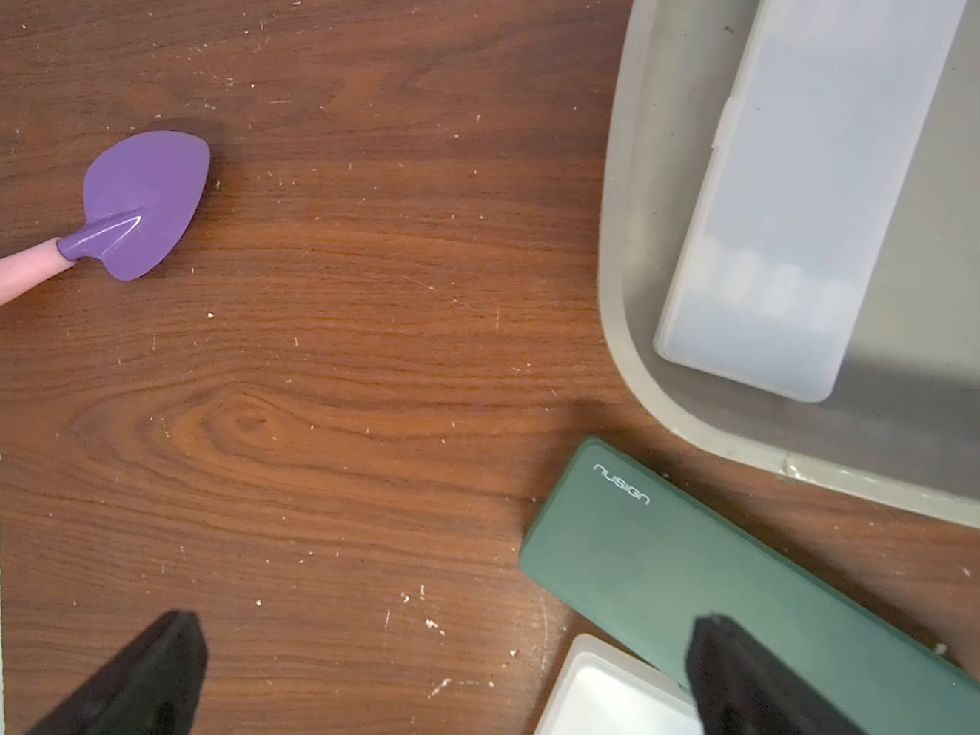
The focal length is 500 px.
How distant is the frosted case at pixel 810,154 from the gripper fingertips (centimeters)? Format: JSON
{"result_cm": 21.8}
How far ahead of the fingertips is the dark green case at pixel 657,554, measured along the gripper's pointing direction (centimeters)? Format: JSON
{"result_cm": 9.3}
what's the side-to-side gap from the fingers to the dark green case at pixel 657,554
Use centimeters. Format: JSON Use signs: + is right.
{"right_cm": 9.5}
